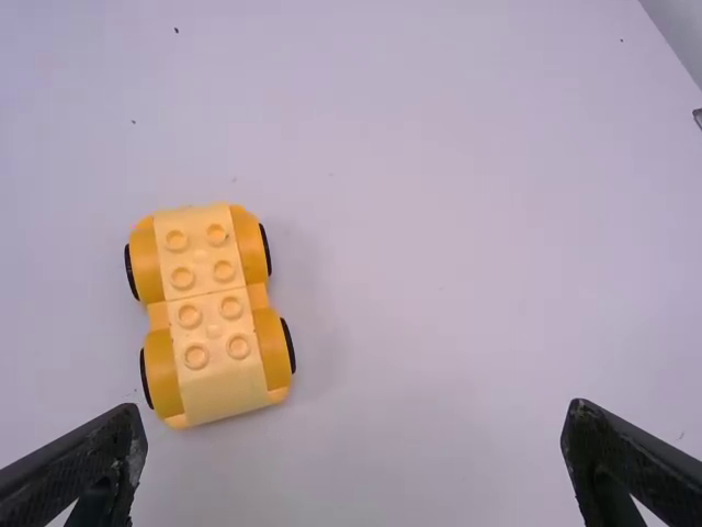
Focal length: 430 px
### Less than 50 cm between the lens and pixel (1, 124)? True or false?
True.

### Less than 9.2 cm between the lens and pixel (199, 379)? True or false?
False.

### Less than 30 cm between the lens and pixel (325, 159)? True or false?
True.

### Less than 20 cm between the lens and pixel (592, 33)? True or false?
False.

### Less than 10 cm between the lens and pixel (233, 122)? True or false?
False.

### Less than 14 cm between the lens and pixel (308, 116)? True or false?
False.

